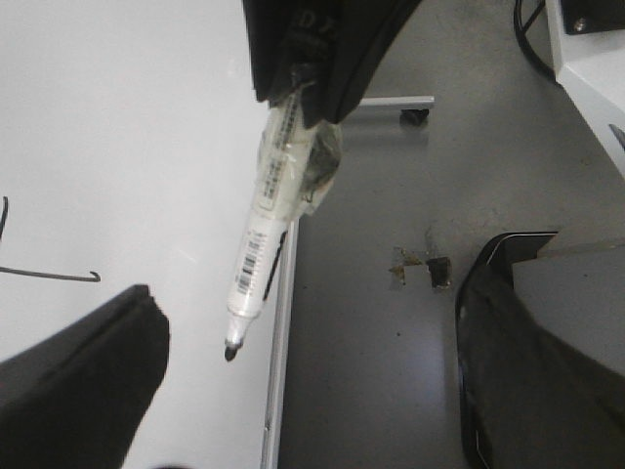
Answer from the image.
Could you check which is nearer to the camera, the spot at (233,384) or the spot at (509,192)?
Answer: the spot at (233,384)
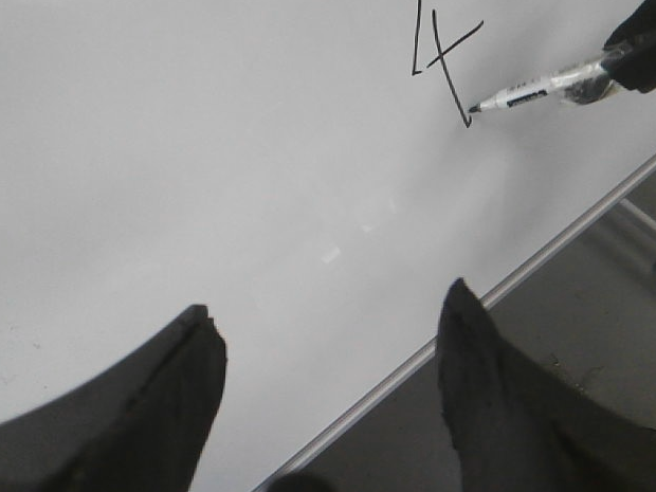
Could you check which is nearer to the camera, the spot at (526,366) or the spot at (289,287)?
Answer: the spot at (526,366)
